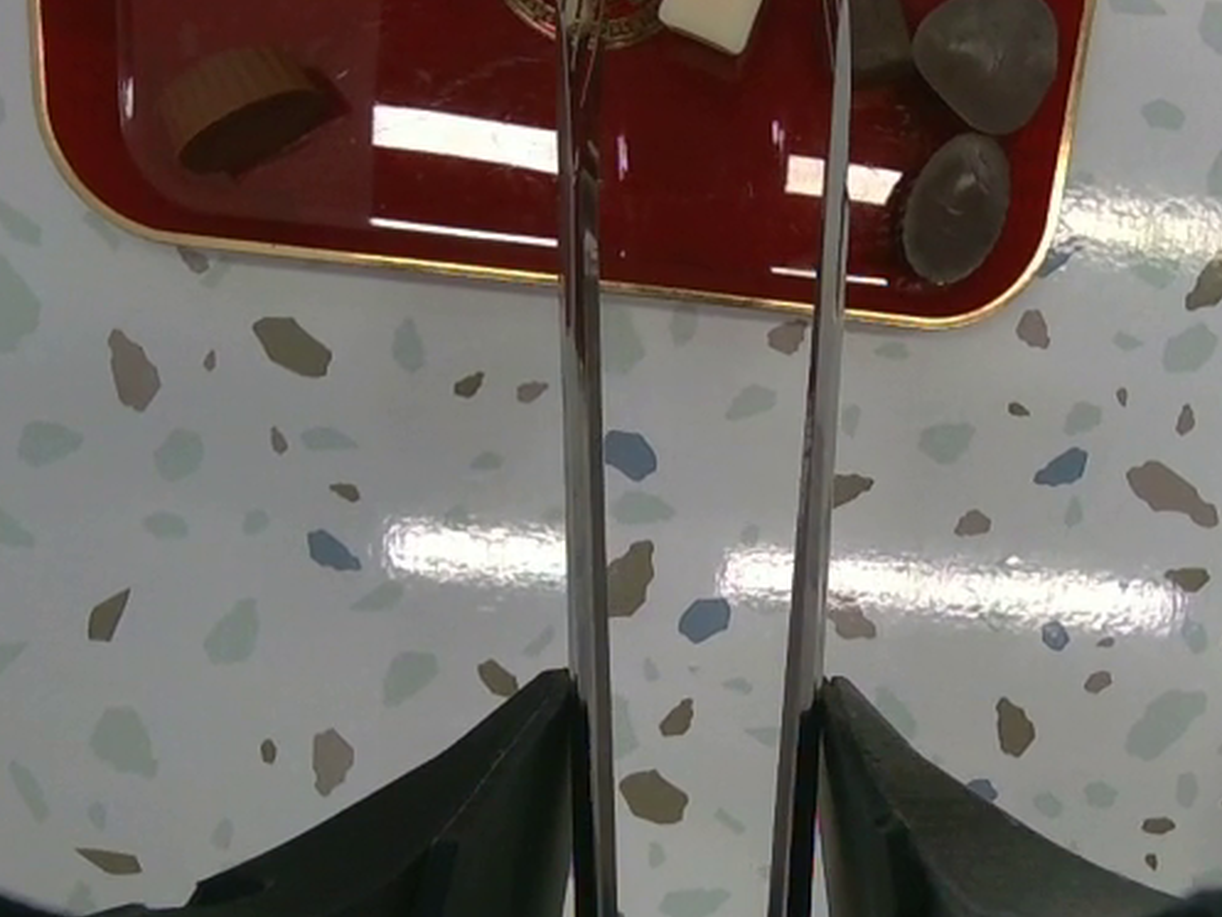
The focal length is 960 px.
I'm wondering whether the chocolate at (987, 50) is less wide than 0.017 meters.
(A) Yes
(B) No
B
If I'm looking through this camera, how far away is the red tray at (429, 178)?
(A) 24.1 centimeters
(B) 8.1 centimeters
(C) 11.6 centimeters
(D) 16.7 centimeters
A
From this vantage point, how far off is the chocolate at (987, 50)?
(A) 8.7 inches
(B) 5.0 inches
A
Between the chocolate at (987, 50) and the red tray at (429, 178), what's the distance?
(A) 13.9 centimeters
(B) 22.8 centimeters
A
